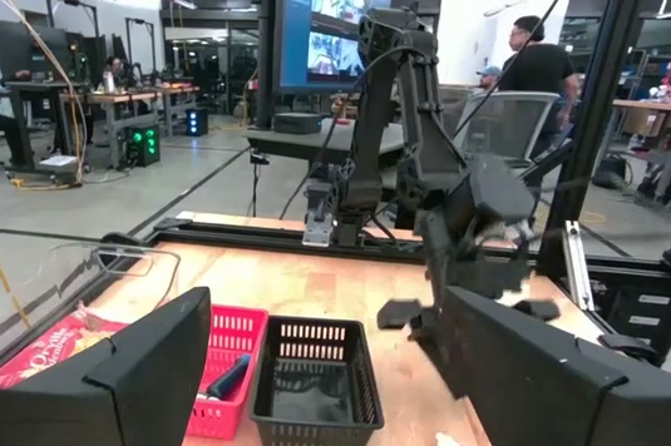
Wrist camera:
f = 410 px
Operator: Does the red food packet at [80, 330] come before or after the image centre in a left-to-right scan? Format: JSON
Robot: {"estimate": "before"}
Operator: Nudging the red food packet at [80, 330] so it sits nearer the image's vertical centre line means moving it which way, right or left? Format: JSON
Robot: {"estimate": "right"}
